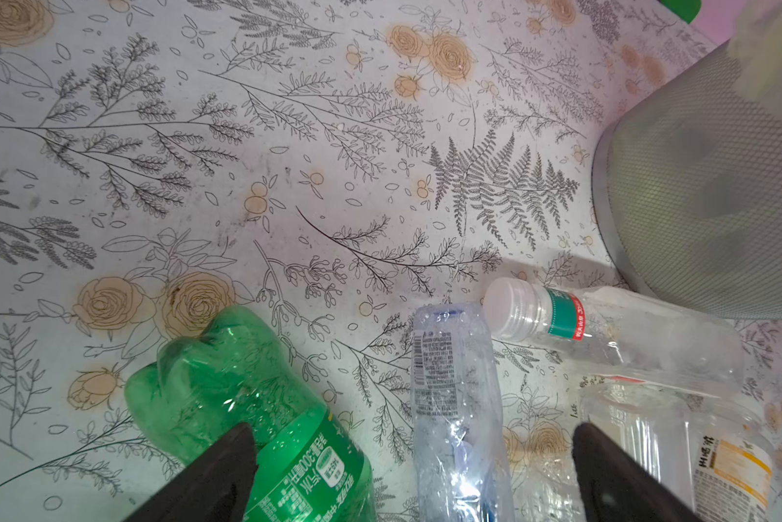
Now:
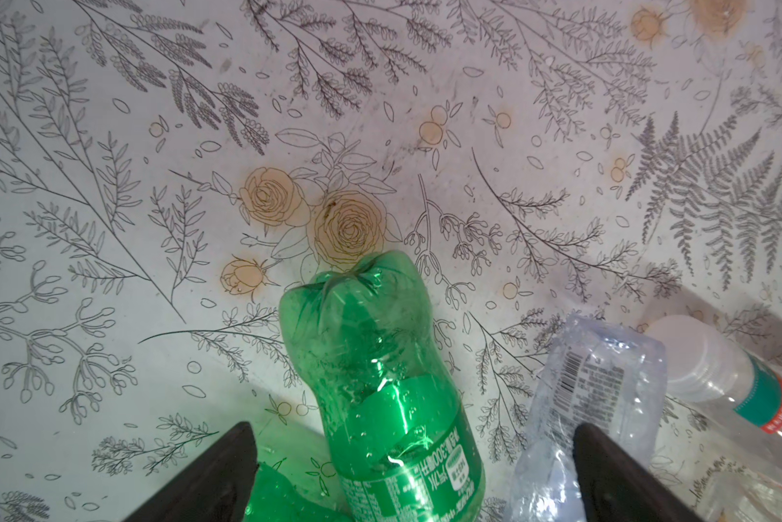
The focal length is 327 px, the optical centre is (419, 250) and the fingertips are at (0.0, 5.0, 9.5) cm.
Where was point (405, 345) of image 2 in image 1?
[260, 384]
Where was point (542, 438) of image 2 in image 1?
[417, 418]
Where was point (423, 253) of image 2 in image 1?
[277, 304]
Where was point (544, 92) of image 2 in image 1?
[343, 150]
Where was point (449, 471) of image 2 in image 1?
[321, 471]
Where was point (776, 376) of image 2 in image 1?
[570, 296]
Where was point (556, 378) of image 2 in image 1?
[414, 362]
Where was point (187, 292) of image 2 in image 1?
[30, 427]
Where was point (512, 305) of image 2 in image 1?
[372, 319]
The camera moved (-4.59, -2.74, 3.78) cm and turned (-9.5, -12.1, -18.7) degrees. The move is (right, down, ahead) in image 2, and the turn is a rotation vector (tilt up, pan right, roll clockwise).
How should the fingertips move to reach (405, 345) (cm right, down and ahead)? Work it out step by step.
In image 1: (260, 384)
Lens distortion: small
Without the rotation = (260, 384) rotated by (9.5, 12.1, 18.7) degrees = (320, 277)
Parallax in x = 320 - 405 = -85 px
Pixels from centre = 320 - 419 = -99 px
Depth = (focal length × move right - pixels from centre × move ahead) / parallax = (327 × (-4.59) - (-99) × 3.78) / (-85) = (-1500.93 - (-374.22)) / (-85) = -1126.71 / (-85) = 13.3 cm
Right of the camera ≈ -0.6 cm
Down from the camera ≈ 3.6 cm
Offset = (right, down, depth) - fingertips = (-0.6, 3.6, 13.3) - (0.0, 5.0, 9.5) = (-0.6, -1.4, 3.8) cm
Is that point where the fingertips would close? no
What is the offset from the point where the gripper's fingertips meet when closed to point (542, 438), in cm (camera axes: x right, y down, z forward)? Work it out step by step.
In image 1: (417, 418)
Lens distortion: small
Without the rotation = (417, 418) rotated by (9.5, 12.1, 18.7) degrees = (441, 358)
Parallax in x = 441 - 542 = -101 px
Pixels from centre = 441 - 419 = 22 px
Depth = (focal length × move right - pixels from centre × move ahead) / parallax = (327 × (-4.59) - 22 × 3.78) / (-101) = (-1500.93 - 83.16) / (-101) = -1584.09 / (-101) = 15.7 cm
Right of the camera ≈ 5.9 cm
Down from the camera ≈ 8.5 cm
Offset = (right, down, depth) - fingertips = (5.9, 8.5, 15.7) - (0.0, 5.0, 9.5) = (5.9, 3.5, 6.2) cm
Is that point where the fingertips would close? no
